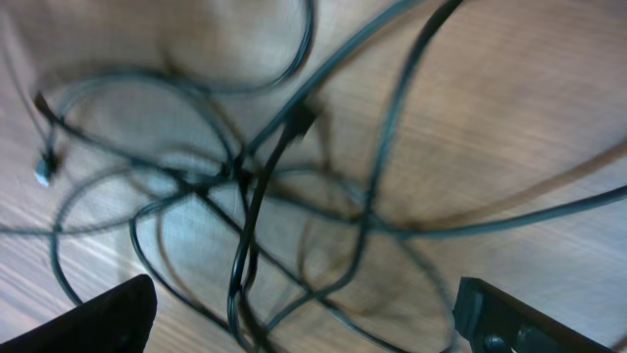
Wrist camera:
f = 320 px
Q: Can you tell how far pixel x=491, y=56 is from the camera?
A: Approx. 12.0 centimetres.
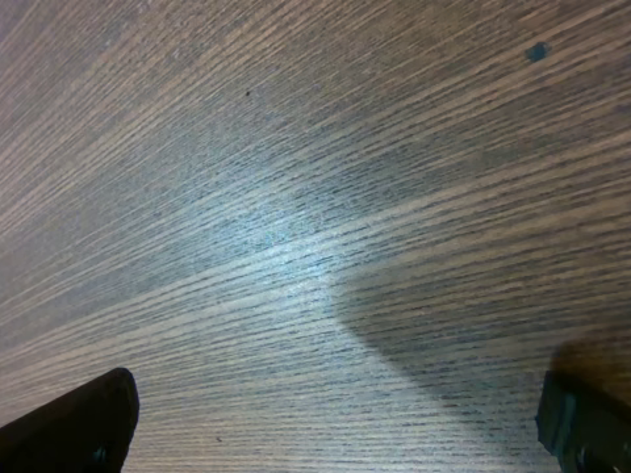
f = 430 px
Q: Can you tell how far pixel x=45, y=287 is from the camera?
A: Approx. 21.7 centimetres.
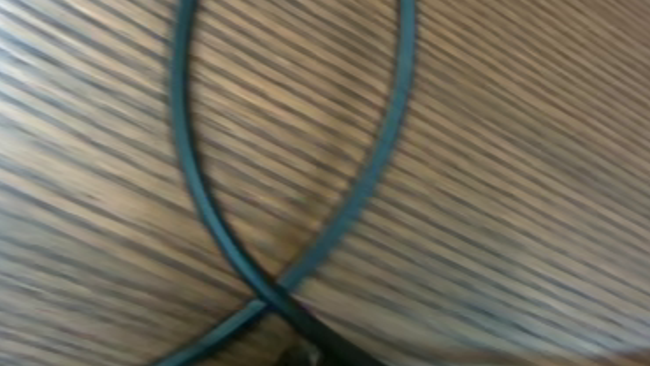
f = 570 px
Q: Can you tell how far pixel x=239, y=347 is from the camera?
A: Approx. 9.8 centimetres.
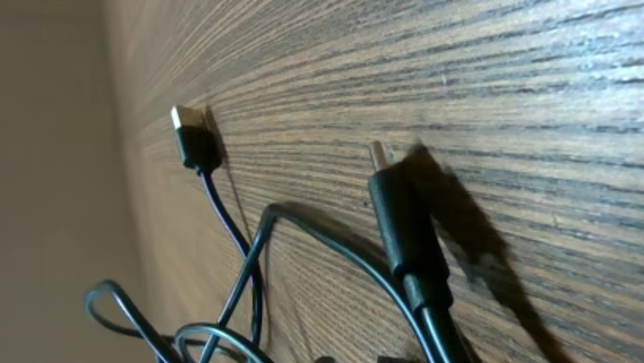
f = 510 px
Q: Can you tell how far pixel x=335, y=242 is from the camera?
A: Approx. 10.8 centimetres.
